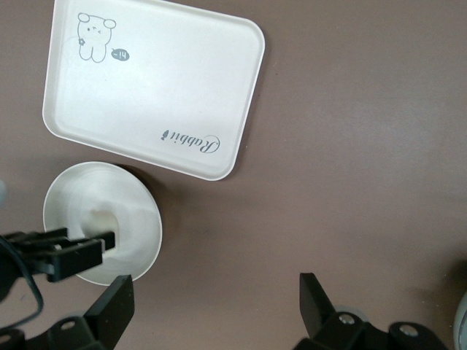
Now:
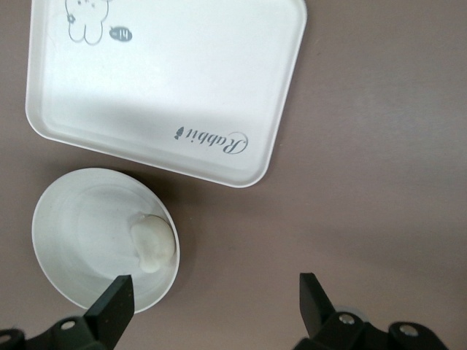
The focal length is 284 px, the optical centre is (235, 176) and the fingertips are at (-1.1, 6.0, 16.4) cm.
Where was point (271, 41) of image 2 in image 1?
[238, 62]
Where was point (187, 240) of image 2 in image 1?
[169, 224]
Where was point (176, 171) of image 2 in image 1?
[162, 166]
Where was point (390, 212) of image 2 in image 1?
[335, 205]
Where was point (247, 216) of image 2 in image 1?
[218, 205]
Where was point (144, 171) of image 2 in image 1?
[135, 166]
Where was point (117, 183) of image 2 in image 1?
[113, 175]
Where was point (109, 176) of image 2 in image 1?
[107, 168]
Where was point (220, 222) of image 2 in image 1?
[196, 210]
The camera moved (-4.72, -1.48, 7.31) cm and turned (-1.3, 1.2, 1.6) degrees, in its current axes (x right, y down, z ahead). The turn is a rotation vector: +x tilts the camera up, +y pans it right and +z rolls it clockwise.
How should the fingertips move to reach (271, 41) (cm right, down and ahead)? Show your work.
Match in image 1: (238, 62)
Lens distortion: small
Corrected for the turn = (238, 62) rotated by (1.3, -1.2, -1.6) degrees = (229, 54)
Parallax in x = 229 − 271 = -42 px
Pixels from centre = 229 − 235 = -6 px
Depth = (focal length × move right − pixels from centre × move ahead) ÷ parallax = (284 × (-4.72) − (-6) × 7.31) ÷ (-42) = (-1340.48 − (-43.86)) ÷ (-42) = -1296.62 ÷ (-42) = 30.9 cm
Right of the camera ≈ 3.9 cm
Down from the camera ≈ -14.9 cm
From the fingertips = (right, down, depth) − fingertips = (3.9, -14.9, 30.9) − (-1.1, 6.0, 16.4) = (5.0, -20.9, 14.5) cm
If I closed now, would that point be between the fingertips? no
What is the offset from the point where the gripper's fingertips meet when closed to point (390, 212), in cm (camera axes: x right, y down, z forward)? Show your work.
Match in image 1: (335, 205)
Lens distortion: small
Corrected for the turn = (335, 205) rotated by (1.3, -1.2, -1.6) degrees = (329, 196)
Parallax in x = 329 − 390 = -61 px
Pixels from centre = 329 − 235 = 94 px
Depth = (focal length × move right − pixels from centre × move ahead) ÷ parallax = (284 × (-4.72) − 94 × 7.31) ÷ (-61) = (-1340.48 − 687.14) ÷ (-61) = -2027.62 ÷ (-61) = 33.2 cm
Right of the camera ≈ 18.3 cm
Down from the camera ≈ 4.3 cm
From the fingertips = (right, down, depth) − fingertips = (18.3, 4.3, 33.2) − (-1.1, 6.0, 16.4) = (19.4, -1.7, 16.8) cm
If I closed now, would that point be between the fingertips? no
